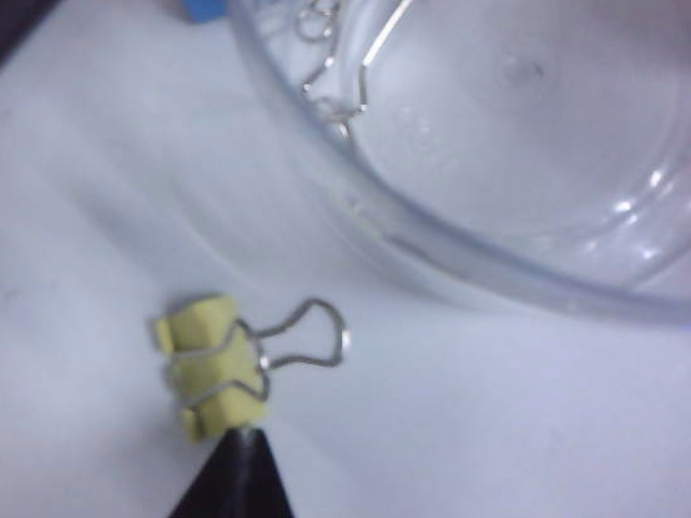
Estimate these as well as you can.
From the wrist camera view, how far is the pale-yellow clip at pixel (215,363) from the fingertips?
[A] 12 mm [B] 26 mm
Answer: B
